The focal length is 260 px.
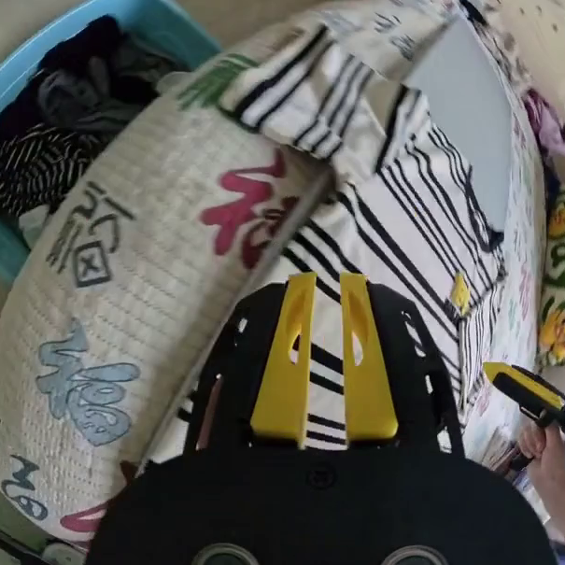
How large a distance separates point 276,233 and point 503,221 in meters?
0.52

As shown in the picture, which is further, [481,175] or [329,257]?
[481,175]

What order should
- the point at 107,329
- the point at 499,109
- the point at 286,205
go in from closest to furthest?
1. the point at 107,329
2. the point at 286,205
3. the point at 499,109

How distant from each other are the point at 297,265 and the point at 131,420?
0.15m

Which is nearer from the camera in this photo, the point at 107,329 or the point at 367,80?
the point at 107,329

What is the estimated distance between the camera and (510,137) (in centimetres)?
48.9

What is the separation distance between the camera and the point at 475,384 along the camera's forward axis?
351 mm

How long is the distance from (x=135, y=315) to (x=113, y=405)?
6.0cm

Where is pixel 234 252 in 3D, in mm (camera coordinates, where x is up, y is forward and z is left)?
(20, 177, 32)

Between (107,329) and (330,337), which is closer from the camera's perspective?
(107,329)

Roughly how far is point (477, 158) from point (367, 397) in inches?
19.14

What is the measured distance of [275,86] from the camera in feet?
0.60

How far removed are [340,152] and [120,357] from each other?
0.724 feet

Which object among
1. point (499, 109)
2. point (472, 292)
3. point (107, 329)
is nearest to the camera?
point (107, 329)

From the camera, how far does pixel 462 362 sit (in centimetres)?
31.0

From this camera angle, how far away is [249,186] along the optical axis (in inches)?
7.08

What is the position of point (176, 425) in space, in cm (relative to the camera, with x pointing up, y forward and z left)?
(-9.0, 14.9, 7.0)

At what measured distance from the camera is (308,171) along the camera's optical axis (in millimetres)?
201

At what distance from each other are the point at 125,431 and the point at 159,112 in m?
0.22

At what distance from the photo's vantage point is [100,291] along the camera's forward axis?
138 millimetres

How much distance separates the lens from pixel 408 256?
23.9 centimetres

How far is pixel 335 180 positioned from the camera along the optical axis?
203 millimetres

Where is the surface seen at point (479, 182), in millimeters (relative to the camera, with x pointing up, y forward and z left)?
(168, 337, -325)
